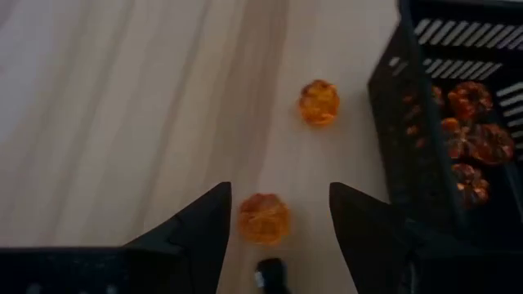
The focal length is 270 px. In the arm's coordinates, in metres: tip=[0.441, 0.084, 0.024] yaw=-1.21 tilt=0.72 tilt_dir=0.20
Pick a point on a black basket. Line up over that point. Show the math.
Black basket: pixel (456, 42)
Where the gripper would land: (279, 202)
Offset right in the picture ≈ 0.093 m
Offset up in the picture ≈ 0.082 m
Picture right, in the arm's axes = (cos(yaw), sin(yaw)) = (cos(-1.21), sin(-1.21)) = (0.353, -0.936)
Picture up, in the arm's axes = (-sin(yaw), cos(yaw)) = (0.936, 0.353)
Move = offset right × picture right + offset up × picture up = 0.093 × (0.353, -0.936) + 0.082 × (0.936, 0.353) = (0.110, -0.058) m
Goal = tip + move = (0.441, 0.084) + (0.110, -0.058) = (0.551, 0.026) m
Distance to move = √(0.110² + (-0.058)²) = 0.124 m
Lined up to begin with (within 0.02 m)? 0.124 ≥ 0.02, so no
